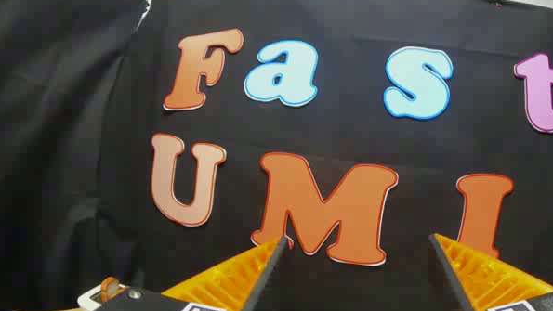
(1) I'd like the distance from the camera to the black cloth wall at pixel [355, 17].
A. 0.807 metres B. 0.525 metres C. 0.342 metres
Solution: A. 0.807 metres
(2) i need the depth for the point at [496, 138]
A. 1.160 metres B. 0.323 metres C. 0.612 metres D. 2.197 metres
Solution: C. 0.612 metres
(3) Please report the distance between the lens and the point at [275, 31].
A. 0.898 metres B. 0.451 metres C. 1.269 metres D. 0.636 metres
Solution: A. 0.898 metres
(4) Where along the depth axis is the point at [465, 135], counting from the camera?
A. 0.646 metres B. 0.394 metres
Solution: A. 0.646 metres
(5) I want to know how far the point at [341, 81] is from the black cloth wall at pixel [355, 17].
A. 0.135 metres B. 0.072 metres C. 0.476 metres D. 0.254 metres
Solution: D. 0.254 metres
